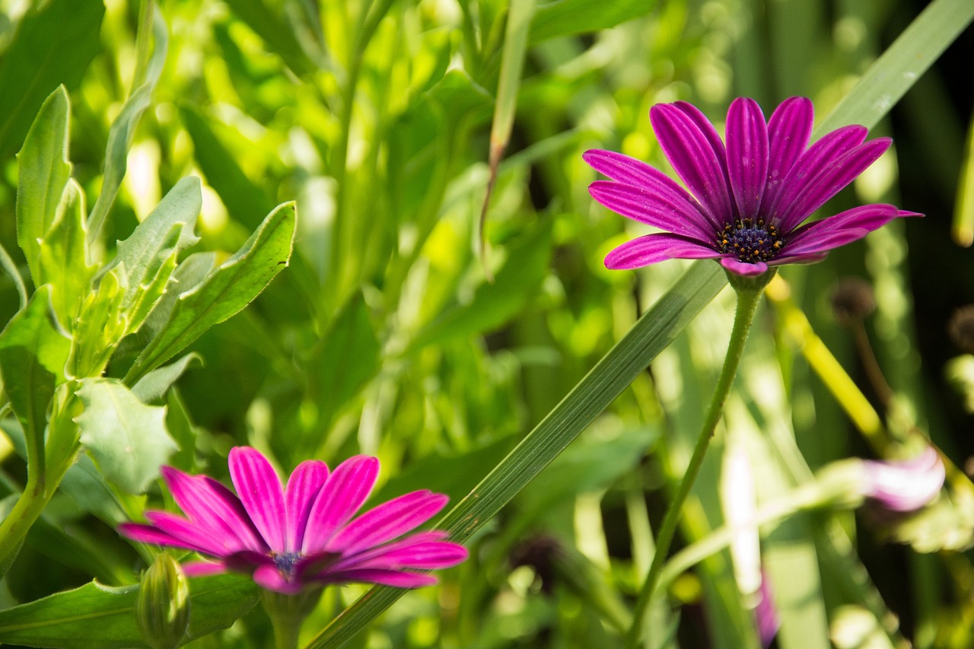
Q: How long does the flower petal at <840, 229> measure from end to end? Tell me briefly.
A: Roughly 0.023 metres.
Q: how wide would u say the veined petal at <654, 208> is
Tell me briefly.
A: Looks like 0.006 metres.
